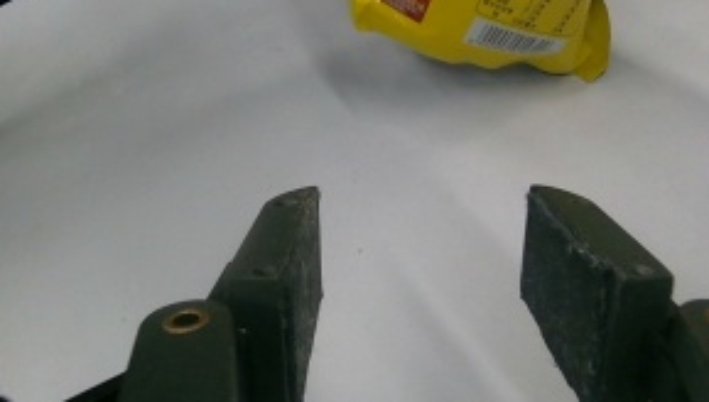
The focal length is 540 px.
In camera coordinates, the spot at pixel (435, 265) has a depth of 17.5 cm.
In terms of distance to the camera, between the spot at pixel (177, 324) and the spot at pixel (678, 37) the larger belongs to the spot at pixel (678, 37).
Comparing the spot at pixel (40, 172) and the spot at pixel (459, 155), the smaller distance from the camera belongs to the spot at pixel (459, 155).
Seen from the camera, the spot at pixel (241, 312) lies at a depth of 7.3 cm.
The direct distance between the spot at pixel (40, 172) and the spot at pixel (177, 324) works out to 22.0 cm.
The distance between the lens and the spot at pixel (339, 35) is 25.4 cm.
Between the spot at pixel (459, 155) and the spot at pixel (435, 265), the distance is 4.6 cm.
